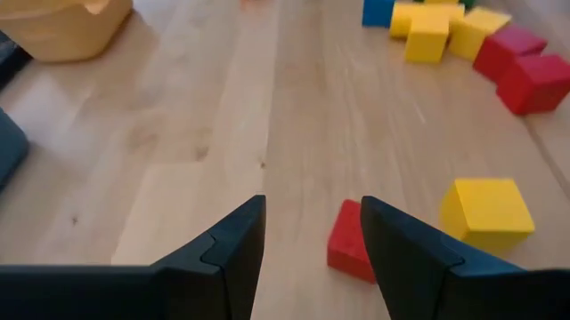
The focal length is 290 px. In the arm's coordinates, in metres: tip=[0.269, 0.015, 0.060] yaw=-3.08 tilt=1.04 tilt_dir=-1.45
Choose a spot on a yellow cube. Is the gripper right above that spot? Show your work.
Yellow cube: pixel (487, 212)
Where the gripper would land: (318, 271)
Offset right in the image: about 0.084 m
Offset up in the image: about 0.016 m
Image right, in the arm's axes = (cos(yaw), sin(yaw)) = (cos(-3.08), sin(-3.08)) = (-0.998, -0.062)
Image up, in the arm's axes = (-sin(yaw), cos(yaw)) = (0.062, -0.998)
Move = offset right * image right + offset up * image up = 0.084 * (-0.998, -0.062) + 0.016 * (0.062, -0.998) = (-0.083, -0.021) m
New position = tip + move = (0.269, 0.015) + (-0.083, -0.021) = (0.186, -0.006) m
Length of the move = sqrt((-0.083)^2 + (-0.021)^2) = 0.086 m
Lined up (within 0.02 m)? 0.086 >= 0.02, so no
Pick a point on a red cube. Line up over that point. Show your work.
Red cube: pixel (349, 240)
Where the gripper would land: (318, 271)
Offset right in the image: about 0.016 m
Offset up in the image: about 0.006 m
Image right, in the arm's axes = (cos(yaw), sin(yaw)) = (cos(-3.08), sin(-3.08)) = (-0.998, -0.062)
Image up, in the arm's axes = (-sin(yaw), cos(yaw)) = (0.062, -0.998)
Move = offset right * image right + offset up * image up = 0.016 * (-0.998, -0.062) + 0.006 * (0.062, -0.998) = (-0.016, -0.007) m
New position = tip + move = (0.269, 0.015) + (-0.016, -0.007) = (0.253, 0.008) m
Length of the move = sqrt((-0.016)^2 + (-0.007)^2) = 0.017 m
Lined up already (within 0.02 m)? 0.017 < 0.02, so yes
